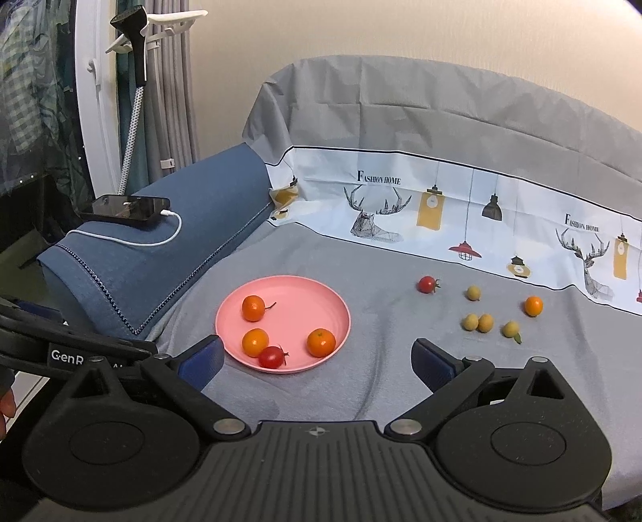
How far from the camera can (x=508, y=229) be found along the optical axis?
2.170 feet

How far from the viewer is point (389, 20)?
641 mm

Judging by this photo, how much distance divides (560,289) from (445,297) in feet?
0.998

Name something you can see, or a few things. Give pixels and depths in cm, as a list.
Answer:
- printed white cloth [441,200]: 71.6 cm
- cherry tomato [272,357]: 37.4 cm
- pink plate [297,289]: 51.2 cm
- blue cushion [160,257]: 41.4 cm
- black phone [125,209]: 40.5 cm

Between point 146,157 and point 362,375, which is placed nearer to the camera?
point 362,375

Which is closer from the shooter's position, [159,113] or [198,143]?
[159,113]

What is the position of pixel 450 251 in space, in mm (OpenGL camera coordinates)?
(300, 40, -640)

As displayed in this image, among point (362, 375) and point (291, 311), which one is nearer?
point (362, 375)

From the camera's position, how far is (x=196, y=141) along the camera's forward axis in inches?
42.76

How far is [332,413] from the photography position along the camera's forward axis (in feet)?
1.097

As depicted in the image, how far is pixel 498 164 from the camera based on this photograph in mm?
644

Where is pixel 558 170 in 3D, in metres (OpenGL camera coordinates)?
(0.648, 0.265, -0.587)

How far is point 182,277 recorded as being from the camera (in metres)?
0.472

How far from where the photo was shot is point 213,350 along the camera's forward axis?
0.385 feet

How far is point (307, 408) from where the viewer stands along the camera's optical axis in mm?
339

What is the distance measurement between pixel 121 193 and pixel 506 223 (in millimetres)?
1092

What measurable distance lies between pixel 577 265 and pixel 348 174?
0.661 metres

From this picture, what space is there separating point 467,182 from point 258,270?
1.833 ft
